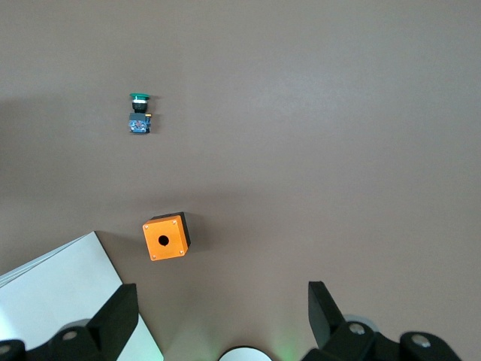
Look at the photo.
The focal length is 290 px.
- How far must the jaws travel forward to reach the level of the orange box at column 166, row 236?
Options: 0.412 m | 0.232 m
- 0.412 m
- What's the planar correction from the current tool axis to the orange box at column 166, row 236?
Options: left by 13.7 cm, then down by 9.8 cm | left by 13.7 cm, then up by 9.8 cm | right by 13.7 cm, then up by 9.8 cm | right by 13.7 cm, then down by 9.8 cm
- left by 13.7 cm, then down by 9.8 cm
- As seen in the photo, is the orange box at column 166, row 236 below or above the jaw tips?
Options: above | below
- above
